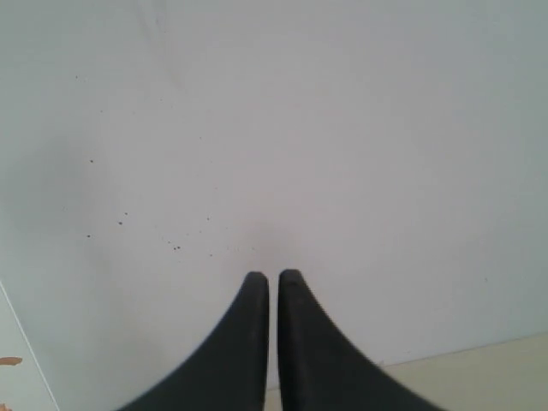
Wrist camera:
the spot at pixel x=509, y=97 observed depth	0.552 metres
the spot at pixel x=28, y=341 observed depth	0.751 metres
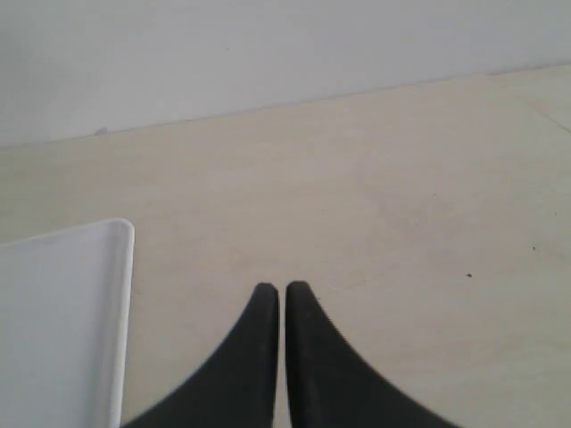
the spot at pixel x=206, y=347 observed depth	0.330 metres
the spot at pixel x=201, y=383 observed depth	0.070 metres
